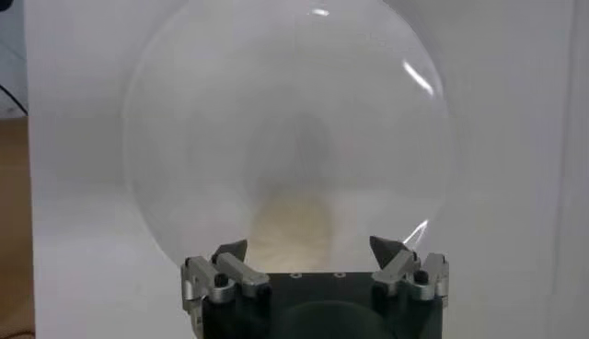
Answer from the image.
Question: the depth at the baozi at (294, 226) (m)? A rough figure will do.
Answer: Its depth is about 0.32 m.

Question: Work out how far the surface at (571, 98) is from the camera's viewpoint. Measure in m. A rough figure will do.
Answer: About 0.38 m from the camera.

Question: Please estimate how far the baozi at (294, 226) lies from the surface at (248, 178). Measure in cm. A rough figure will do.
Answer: Approximately 7 cm.

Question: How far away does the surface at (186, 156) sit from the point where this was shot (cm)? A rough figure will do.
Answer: 29 cm.

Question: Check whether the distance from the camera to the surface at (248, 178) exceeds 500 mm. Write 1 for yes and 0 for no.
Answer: 0

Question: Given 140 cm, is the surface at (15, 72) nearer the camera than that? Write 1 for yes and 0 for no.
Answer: 1

